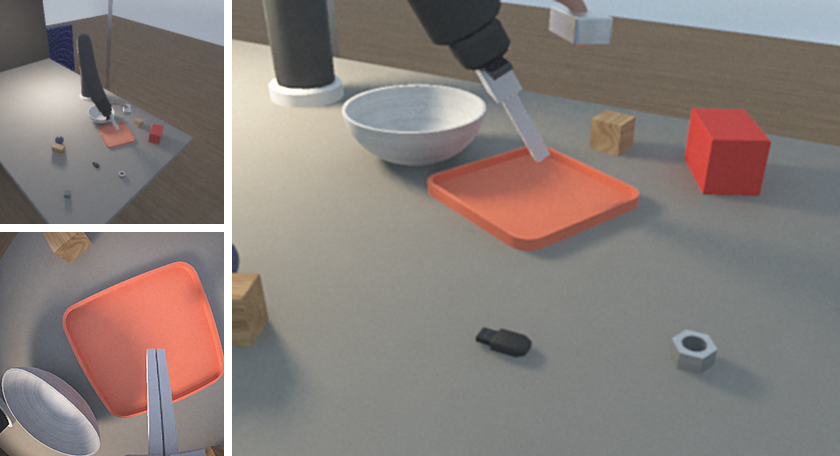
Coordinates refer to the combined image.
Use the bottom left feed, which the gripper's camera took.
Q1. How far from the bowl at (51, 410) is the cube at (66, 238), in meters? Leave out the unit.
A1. 0.238

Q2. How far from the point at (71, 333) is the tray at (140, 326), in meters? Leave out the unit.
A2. 0.077

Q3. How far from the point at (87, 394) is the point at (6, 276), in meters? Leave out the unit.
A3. 0.223

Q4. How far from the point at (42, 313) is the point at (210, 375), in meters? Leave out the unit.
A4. 0.228

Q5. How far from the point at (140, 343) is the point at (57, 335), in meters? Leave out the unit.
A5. 0.101

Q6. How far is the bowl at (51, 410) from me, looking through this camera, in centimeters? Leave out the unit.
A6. 19.6

